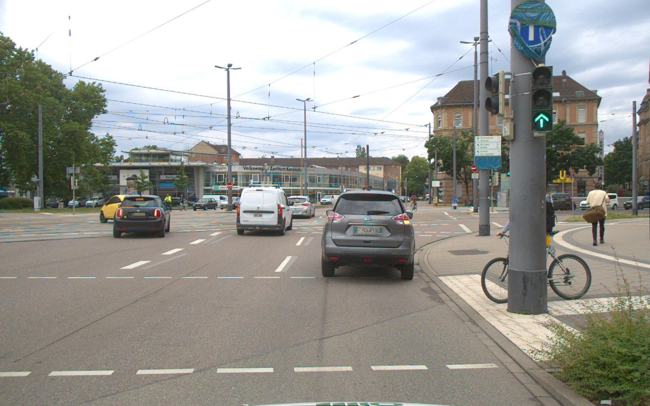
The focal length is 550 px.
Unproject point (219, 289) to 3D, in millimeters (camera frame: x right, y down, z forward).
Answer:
(-1855, 1440, 9164)

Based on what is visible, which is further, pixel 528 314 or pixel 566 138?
pixel 566 138

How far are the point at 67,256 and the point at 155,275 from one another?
4410 mm

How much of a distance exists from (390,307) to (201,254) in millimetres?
7941

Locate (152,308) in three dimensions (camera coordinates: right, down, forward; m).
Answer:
(-2.47, 1.44, 7.60)

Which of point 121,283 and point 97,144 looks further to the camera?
point 97,144

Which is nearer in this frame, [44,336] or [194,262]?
[44,336]

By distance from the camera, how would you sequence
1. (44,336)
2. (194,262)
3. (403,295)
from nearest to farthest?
1. (44,336)
2. (403,295)
3. (194,262)

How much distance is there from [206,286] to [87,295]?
1.97 m

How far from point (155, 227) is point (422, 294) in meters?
12.0

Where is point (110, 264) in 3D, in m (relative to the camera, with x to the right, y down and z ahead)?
(-5.01, 1.41, 12.46)

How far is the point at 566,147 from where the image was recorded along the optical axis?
75515mm

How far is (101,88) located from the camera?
261 feet

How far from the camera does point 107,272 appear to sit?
11258 millimetres

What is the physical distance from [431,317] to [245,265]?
622 centimetres

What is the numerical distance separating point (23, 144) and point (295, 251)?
2224 inches

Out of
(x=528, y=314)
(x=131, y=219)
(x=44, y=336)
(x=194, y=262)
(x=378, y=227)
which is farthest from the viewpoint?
(x=131, y=219)

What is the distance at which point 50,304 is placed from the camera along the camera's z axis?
7765 millimetres

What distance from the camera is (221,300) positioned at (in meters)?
8.32

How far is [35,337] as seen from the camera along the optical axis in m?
5.92

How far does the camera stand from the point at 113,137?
7923 cm

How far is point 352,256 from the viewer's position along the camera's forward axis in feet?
32.4

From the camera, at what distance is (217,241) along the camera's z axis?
60.3 feet
